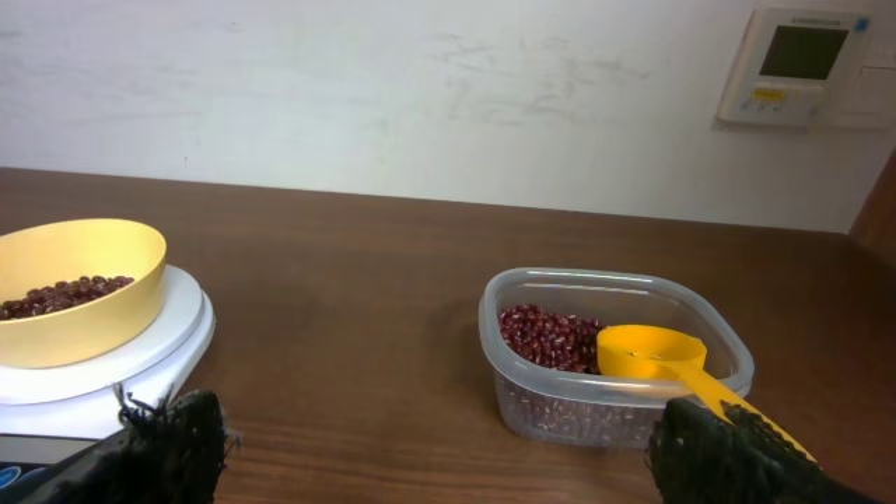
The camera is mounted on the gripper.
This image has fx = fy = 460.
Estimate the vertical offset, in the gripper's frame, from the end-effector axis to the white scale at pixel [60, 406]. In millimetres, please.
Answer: The TCP, moving up or down in the gripper's frame to center on the white scale at pixel [60, 406], needs to go 121 mm down.
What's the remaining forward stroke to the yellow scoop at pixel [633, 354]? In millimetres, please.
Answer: 153 mm or so.
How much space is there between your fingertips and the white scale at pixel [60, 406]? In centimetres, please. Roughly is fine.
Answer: Roughly 29 cm.
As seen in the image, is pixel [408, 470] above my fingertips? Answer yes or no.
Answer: No.
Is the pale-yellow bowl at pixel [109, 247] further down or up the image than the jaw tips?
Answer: The pale-yellow bowl at pixel [109, 247] is further up in the image.
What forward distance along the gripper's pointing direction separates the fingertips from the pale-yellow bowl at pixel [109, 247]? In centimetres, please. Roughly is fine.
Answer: Looks like 23 cm.
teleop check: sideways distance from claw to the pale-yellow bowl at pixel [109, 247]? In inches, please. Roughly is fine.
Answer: Looks like 10 in to the left.
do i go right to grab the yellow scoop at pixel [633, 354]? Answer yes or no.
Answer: Yes
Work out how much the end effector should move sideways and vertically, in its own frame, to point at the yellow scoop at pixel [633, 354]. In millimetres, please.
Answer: Go 114 mm to the right and 100 mm down.
